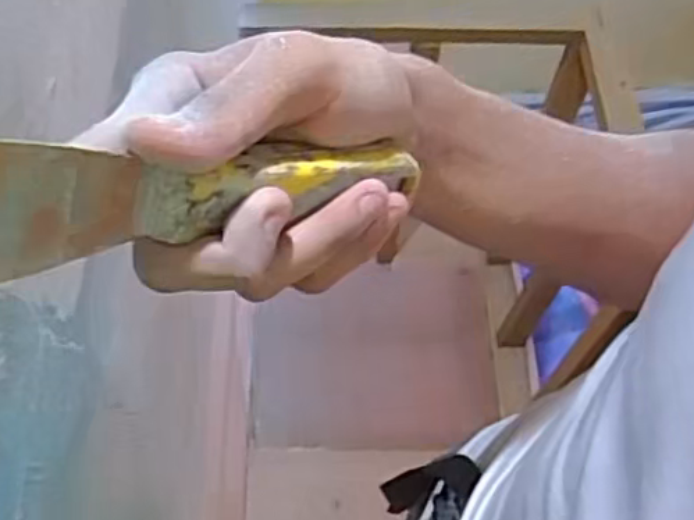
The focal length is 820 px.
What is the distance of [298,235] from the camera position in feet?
0.845

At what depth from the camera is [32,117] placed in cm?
34.1

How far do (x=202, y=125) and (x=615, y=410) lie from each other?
184mm

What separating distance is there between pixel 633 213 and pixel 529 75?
1241mm

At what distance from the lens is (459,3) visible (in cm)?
149.1

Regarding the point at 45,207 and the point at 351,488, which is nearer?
the point at 45,207

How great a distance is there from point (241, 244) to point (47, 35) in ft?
0.635

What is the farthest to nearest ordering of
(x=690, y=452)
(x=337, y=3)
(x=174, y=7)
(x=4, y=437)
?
(x=337, y=3) → (x=174, y=7) → (x=4, y=437) → (x=690, y=452)

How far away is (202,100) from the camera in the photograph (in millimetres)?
230

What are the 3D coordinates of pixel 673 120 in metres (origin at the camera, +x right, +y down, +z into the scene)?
(1.031, -0.442, 2.674)

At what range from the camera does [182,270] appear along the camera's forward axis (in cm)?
24.0

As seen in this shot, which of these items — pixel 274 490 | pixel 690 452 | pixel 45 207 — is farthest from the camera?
pixel 274 490

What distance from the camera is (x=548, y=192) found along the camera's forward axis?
0.356 m

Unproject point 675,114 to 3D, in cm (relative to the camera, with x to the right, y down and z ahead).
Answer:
(104.1, -46.2, 268.9)

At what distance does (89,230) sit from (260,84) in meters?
0.064

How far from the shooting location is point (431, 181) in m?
0.326

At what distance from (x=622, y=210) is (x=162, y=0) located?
1.050 m

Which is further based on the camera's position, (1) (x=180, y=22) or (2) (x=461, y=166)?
(1) (x=180, y=22)

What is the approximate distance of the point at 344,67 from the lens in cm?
25.3

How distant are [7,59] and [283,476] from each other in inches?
71.65

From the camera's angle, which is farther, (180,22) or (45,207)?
(180,22)

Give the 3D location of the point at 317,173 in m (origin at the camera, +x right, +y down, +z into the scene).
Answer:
(-0.009, -0.027, 0.256)

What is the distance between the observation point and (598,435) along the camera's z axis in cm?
31.1
